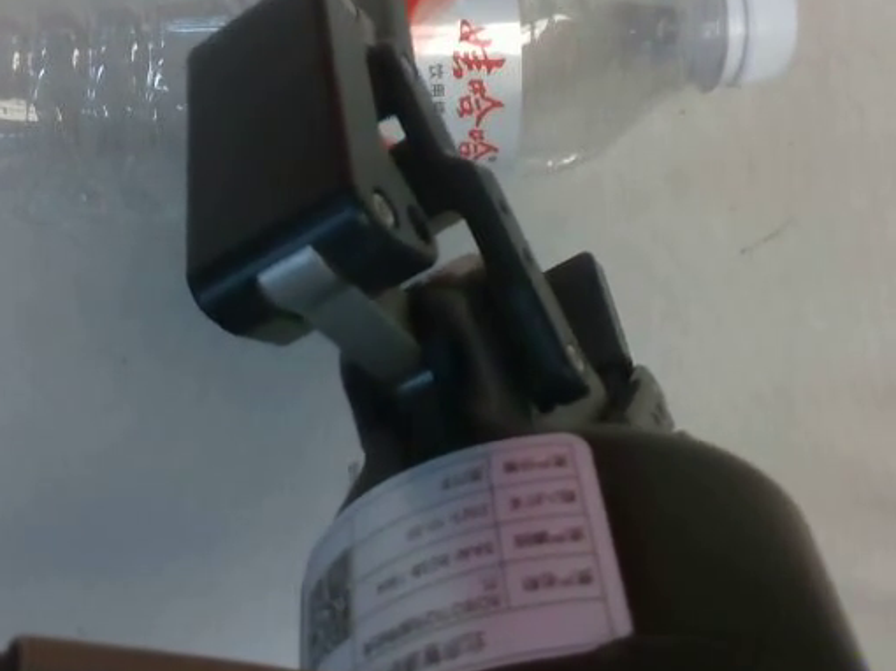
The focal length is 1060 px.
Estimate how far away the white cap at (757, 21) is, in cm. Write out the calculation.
Physical size ≈ 1.7 cm
Edge pixels: (728, 23), (796, 19)
Size in pixels = √((796 - 728)² + (23 - 19)²) = 68 px
Depth = focal length × physical size / size in pixels = 1060 × 1.7 / 68 = 26.5 cm
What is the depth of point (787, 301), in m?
0.379
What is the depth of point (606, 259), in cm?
36.2
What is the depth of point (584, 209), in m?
0.349
